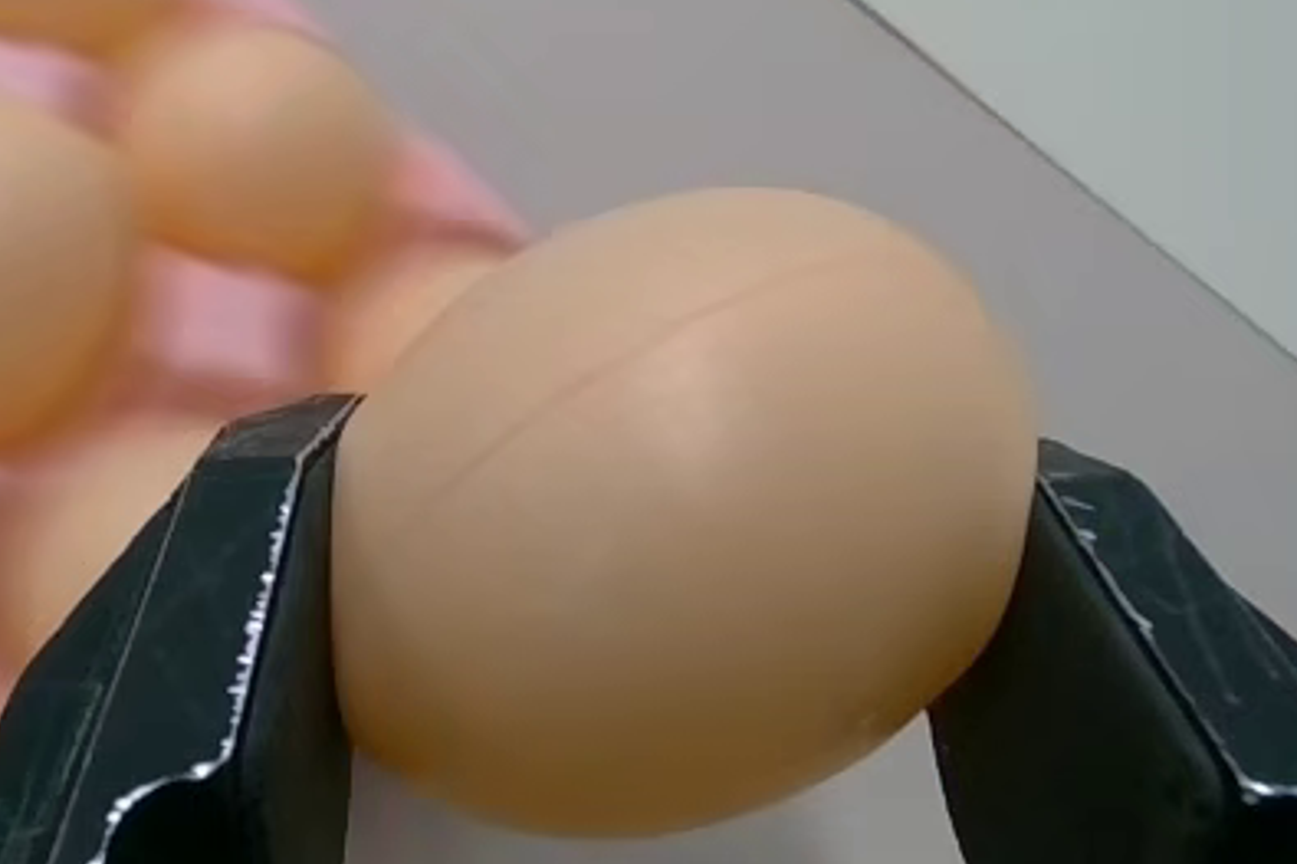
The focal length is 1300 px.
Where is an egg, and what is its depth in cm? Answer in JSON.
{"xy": [678, 507], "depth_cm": 6.9}
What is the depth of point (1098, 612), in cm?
6.9
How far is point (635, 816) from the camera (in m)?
0.075
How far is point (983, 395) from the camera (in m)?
0.076
